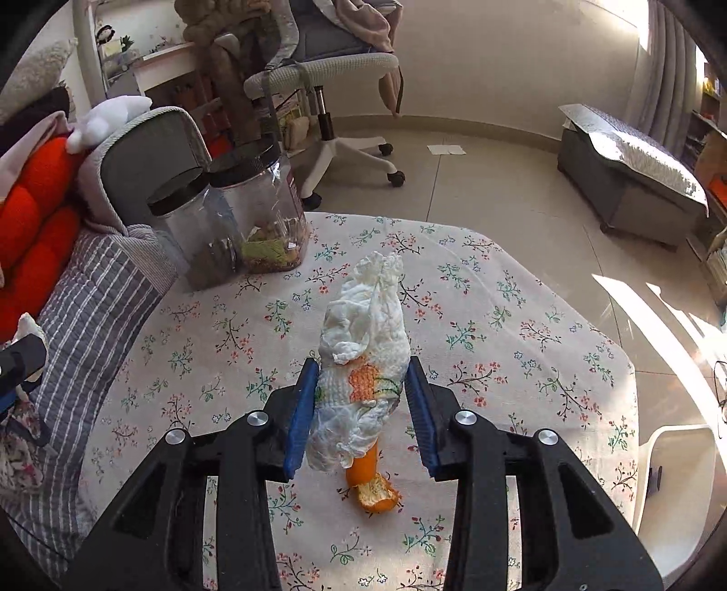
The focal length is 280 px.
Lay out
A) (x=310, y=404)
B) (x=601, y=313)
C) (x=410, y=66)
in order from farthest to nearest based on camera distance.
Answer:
(x=410, y=66) → (x=601, y=313) → (x=310, y=404)

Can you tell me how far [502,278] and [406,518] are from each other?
298 millimetres

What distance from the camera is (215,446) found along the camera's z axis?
0.066 metres

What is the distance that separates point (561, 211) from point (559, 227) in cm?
13.1

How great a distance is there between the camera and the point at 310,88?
0.598m

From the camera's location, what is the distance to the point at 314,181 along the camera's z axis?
924mm

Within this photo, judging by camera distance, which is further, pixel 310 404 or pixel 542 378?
pixel 542 378

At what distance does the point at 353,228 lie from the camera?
40.8 centimetres

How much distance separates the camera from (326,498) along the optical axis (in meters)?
0.193

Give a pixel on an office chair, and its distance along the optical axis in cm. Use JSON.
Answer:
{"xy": [338, 68], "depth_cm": 58.8}

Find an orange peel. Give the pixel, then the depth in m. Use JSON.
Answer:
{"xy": [370, 483], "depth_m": 0.194}

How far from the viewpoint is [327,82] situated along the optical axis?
2.046 feet

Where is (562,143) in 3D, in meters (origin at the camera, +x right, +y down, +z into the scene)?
(0.943, -0.730, 0.928)

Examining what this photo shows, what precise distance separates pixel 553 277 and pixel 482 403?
60.4 centimetres

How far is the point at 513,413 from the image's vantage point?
0.215m

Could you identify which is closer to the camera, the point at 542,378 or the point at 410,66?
the point at 542,378

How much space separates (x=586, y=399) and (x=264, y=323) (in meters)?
0.369

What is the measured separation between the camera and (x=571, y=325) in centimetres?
28.2

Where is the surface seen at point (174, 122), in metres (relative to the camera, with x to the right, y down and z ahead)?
(-0.318, -0.294, 0.322)
